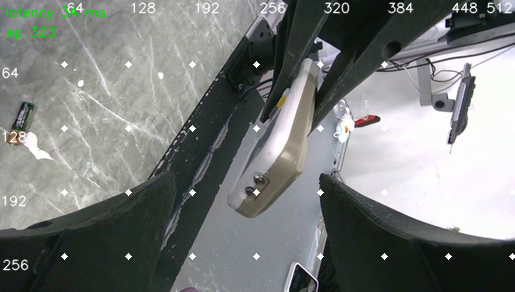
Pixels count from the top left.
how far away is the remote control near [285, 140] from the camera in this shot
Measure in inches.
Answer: 4.0 inches.
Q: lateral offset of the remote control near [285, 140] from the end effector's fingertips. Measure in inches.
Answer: Right: 0.7 inches.
